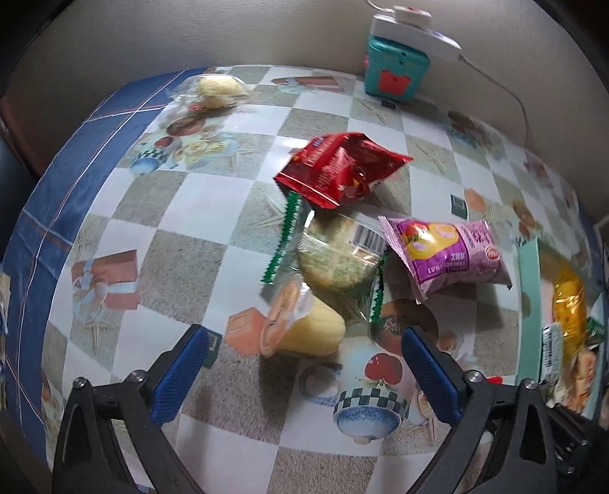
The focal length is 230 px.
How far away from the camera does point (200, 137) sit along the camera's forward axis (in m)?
0.202

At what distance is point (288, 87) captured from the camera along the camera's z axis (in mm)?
248

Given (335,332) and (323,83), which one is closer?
(335,332)

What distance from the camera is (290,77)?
261mm

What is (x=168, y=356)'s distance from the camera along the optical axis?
0.078 meters

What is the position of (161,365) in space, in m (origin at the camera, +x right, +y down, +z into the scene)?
(-0.055, 0.040, 0.071)

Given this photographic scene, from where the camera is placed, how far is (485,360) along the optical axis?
0.430 feet

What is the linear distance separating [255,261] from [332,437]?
126mm

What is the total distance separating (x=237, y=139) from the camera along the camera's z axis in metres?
0.201

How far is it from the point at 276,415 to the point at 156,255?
0.140 metres

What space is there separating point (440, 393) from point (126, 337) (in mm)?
190

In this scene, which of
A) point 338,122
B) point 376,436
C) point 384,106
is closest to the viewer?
point 376,436

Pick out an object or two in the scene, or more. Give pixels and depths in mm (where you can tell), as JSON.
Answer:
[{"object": "wrapped yellow bun", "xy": [219, 89], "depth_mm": 196}, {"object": "white power strip", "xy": [414, 28]}, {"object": "teal box", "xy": [396, 72], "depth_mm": 205}, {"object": "purple snack bag", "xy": [449, 258], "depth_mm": 121}, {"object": "yellow jelly cup", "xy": [300, 328], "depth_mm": 103}, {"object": "red snack bag", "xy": [338, 169], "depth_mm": 141}]

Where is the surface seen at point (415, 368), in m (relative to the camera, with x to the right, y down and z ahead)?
(0.052, 0.050, 0.092)

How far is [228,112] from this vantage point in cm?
22.0

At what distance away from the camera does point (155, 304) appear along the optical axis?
0.138m

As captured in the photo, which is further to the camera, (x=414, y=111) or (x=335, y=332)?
(x=414, y=111)

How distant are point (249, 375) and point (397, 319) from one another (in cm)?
10.2
